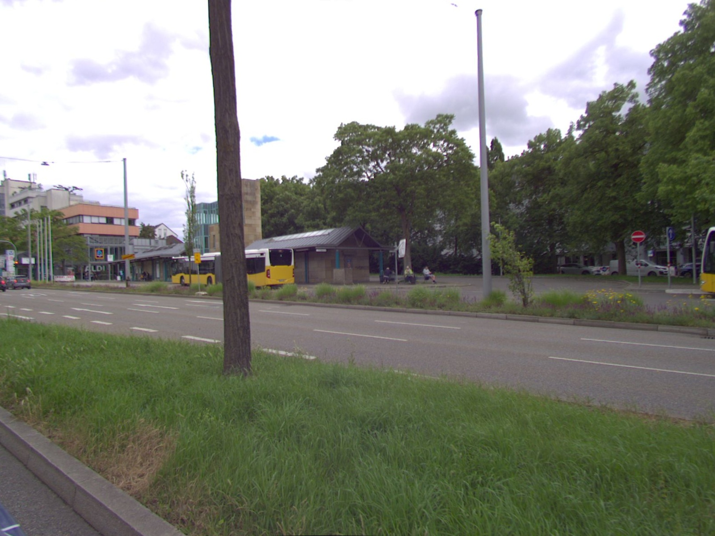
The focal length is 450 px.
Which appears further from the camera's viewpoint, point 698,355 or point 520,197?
point 520,197

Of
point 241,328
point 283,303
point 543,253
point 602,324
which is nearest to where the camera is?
point 241,328

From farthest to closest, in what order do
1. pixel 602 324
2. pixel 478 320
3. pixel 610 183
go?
pixel 610 183, pixel 478 320, pixel 602 324

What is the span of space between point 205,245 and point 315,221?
20209mm

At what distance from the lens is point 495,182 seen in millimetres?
48267

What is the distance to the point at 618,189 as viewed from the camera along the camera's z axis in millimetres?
34173

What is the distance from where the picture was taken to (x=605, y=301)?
14.0 m

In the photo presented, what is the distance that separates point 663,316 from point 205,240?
4791 cm

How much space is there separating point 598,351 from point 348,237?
96.8ft

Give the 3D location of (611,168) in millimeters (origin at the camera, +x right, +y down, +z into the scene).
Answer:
(20259, -7716, 37069)

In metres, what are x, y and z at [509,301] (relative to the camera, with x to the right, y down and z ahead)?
(5.05, 1.09, 15.29)

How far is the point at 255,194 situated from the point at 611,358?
157ft

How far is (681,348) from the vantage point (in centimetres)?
914

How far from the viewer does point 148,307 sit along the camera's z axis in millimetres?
21067

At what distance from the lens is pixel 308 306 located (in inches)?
815

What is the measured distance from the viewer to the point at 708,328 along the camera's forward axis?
11.7m

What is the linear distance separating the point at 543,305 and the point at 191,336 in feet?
34.7

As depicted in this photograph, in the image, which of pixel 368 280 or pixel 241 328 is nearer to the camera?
pixel 241 328

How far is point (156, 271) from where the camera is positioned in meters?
57.0

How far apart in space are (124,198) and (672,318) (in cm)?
3746

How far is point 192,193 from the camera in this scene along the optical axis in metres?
30.4

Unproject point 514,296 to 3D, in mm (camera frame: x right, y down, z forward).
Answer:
(5695, 1014, 16760)

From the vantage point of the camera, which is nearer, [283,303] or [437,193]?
[283,303]
